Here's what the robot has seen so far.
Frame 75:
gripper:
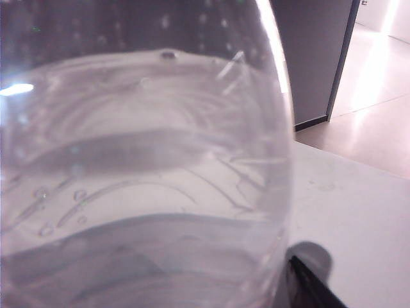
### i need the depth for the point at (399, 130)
2.16 metres.

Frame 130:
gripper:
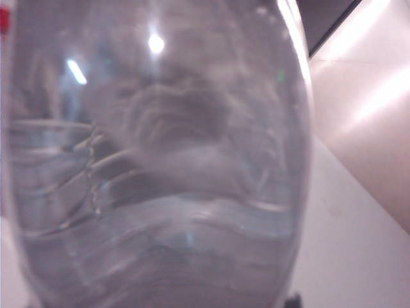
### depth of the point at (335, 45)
2.54 metres.

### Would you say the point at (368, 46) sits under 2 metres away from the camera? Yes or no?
No.

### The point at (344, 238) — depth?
0.31 metres.

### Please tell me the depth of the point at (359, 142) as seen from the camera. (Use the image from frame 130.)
1.96 metres.

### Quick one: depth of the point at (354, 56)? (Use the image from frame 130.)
2.57 metres.

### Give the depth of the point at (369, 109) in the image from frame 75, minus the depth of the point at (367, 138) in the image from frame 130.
0.46 metres.

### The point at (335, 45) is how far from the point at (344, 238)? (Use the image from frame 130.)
2.63 metres.

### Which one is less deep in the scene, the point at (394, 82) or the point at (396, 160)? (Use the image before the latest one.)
The point at (396, 160).

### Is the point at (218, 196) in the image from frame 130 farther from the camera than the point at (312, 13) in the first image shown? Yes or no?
No.

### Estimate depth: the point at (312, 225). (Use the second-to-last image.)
0.27 metres.

